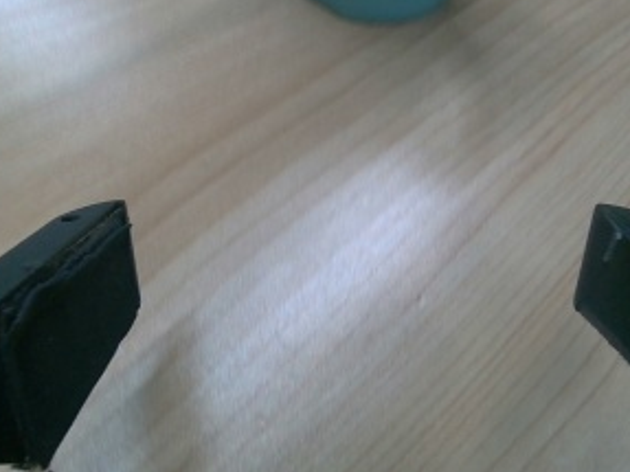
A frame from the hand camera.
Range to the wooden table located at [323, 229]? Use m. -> 0.13 m.
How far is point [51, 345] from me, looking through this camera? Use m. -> 0.07 m.
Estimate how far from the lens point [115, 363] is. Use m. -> 0.11 m.
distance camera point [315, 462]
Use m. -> 0.11 m.
